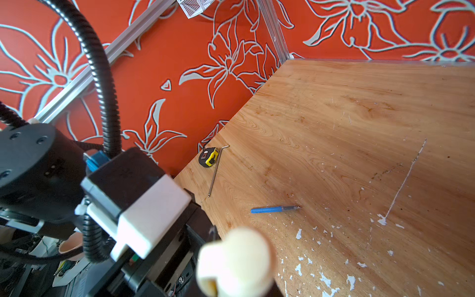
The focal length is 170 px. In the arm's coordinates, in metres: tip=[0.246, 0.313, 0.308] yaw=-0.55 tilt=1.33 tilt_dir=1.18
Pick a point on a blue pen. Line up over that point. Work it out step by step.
Blue pen: at (272, 208)
Spot straight below the gripper: (328, 296)
Offset right in the image: about -0.062 m
Offset up in the image: about 0.149 m
Image right, in the arm's axes = (cos(yaw), sin(yaw)) = (cos(-0.55), sin(-0.55)) = (0.853, -0.523)
Image up, in the arm's axes = (-sin(yaw), cos(yaw)) = (0.523, 0.853)
Move = offset right * image right + offset up * image up = -0.062 * (0.853, -0.523) + 0.149 * (0.523, 0.853) = (0.025, 0.160) m
New position = tip + move = (0.246, 0.313) + (0.025, 0.160) = (0.271, 0.473) m
Length of the move = sqrt(0.025^2 + 0.160^2) = 0.162 m
Lined up before the move (within 0.02 m)? 0.162 >= 0.02, so no
